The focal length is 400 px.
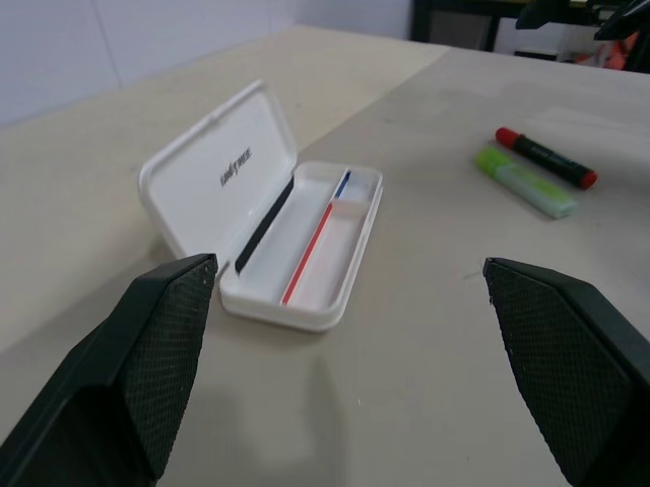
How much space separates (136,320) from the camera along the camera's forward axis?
65 millimetres

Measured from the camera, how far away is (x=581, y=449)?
6.6 centimetres

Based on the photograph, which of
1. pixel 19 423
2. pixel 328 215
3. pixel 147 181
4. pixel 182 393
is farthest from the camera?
pixel 328 215

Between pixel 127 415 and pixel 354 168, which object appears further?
pixel 354 168

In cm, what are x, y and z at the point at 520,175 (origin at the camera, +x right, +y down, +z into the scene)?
(17.9, -6.4, 36.3)

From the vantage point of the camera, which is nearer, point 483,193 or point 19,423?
point 19,423

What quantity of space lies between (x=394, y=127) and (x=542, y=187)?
0.648ft

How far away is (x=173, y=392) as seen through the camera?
0.075 m

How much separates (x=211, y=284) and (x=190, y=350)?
2.0 centimetres

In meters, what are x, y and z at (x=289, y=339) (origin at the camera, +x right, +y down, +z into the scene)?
(-0.020, 0.056, 0.239)

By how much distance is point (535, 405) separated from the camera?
80 mm

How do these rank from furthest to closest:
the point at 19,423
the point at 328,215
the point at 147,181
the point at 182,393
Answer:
the point at 328,215 → the point at 147,181 → the point at 182,393 → the point at 19,423

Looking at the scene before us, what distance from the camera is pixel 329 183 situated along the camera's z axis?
1.223 feet

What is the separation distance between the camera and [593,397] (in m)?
0.064

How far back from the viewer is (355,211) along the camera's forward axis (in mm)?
326

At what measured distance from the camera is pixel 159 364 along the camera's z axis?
2.71 inches

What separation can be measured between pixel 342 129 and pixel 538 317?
43.2 cm

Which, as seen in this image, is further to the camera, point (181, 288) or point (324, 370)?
point (324, 370)

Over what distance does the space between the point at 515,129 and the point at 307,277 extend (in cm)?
35.1

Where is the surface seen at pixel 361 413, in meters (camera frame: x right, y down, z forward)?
(0.019, 0.086, 0.204)

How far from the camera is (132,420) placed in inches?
2.37

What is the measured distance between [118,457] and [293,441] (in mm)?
147

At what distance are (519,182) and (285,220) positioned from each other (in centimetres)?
21.2
